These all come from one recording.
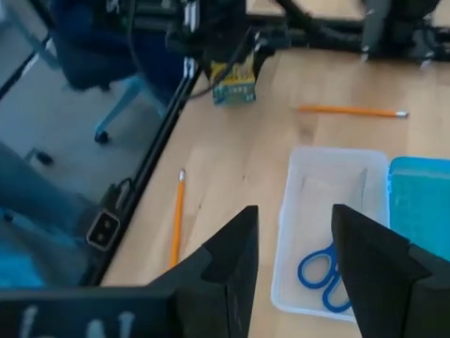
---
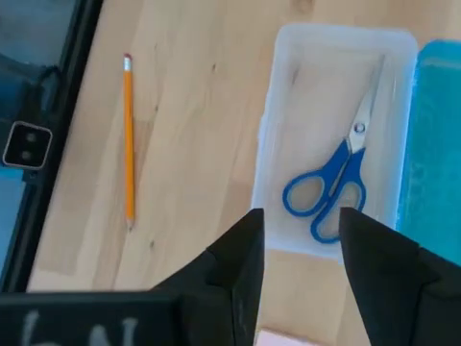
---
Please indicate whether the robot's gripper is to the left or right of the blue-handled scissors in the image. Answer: left
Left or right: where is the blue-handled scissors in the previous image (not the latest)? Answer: right
